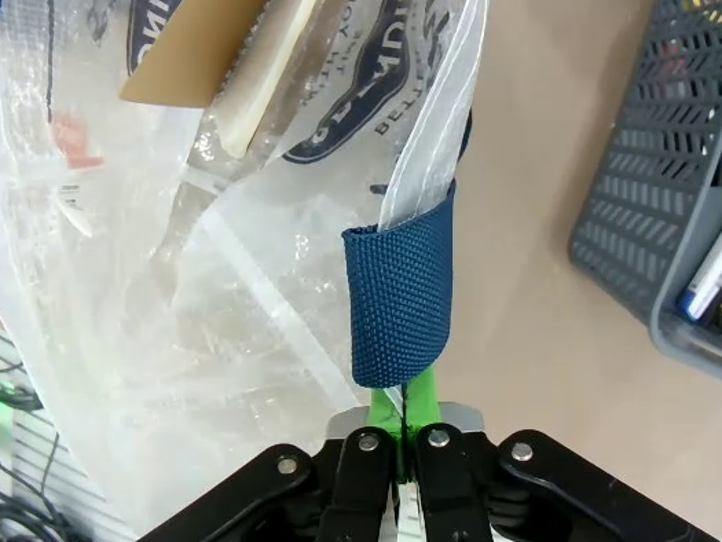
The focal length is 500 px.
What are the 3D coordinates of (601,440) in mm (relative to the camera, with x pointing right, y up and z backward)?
(197, -140, -362)

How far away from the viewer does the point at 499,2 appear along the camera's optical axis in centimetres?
30.0

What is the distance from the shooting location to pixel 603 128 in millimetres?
318

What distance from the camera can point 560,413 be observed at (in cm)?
35.4

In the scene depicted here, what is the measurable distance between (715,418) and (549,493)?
0.419 meters

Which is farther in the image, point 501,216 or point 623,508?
point 501,216

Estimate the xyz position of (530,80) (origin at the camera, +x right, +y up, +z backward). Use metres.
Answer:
(0.116, 0.130, -0.312)

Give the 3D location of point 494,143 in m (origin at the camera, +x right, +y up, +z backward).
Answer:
(0.089, 0.085, -0.318)

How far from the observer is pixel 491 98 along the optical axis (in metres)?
0.313

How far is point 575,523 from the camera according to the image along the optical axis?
0.082 m

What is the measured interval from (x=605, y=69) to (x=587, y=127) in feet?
0.158

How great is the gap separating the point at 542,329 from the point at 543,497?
0.885 ft

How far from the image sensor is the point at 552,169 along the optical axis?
32.2 cm

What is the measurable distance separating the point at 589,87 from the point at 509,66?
0.062 metres

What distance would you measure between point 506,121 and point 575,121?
5.2cm

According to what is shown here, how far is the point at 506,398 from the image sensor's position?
348 millimetres

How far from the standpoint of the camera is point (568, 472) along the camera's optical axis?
90mm

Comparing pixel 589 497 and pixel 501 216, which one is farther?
pixel 501 216

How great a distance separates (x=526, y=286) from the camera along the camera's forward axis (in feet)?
1.096

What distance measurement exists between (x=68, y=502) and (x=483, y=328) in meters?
0.662
